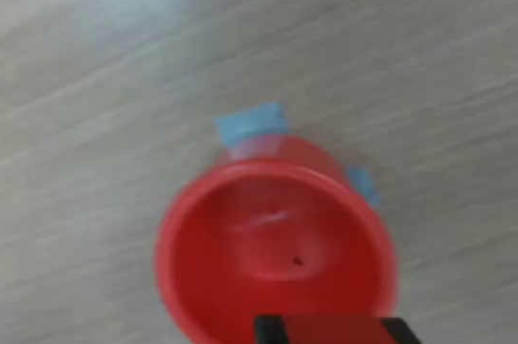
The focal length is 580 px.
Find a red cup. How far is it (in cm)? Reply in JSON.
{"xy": [272, 234], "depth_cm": 29.9}
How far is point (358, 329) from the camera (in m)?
0.147
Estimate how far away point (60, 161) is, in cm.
31.3
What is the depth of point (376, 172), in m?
0.290
